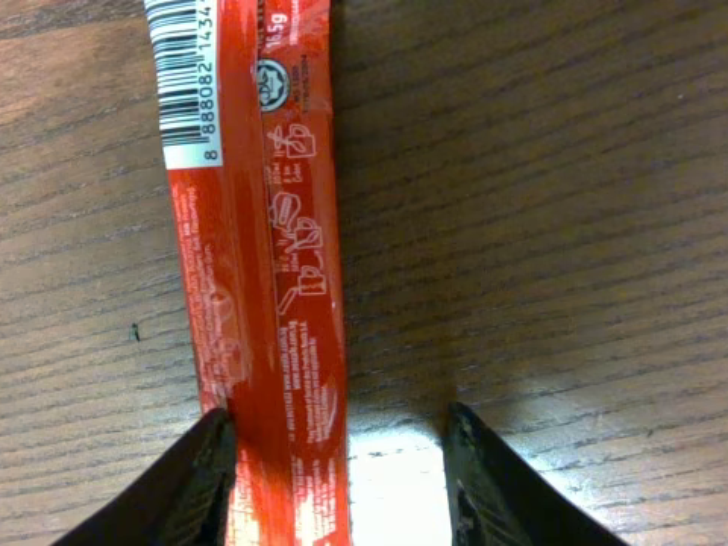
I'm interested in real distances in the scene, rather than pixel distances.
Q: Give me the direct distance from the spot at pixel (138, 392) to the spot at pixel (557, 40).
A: 106 mm
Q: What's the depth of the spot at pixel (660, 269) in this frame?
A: 91 mm
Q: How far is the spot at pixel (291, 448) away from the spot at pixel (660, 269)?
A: 73 mm
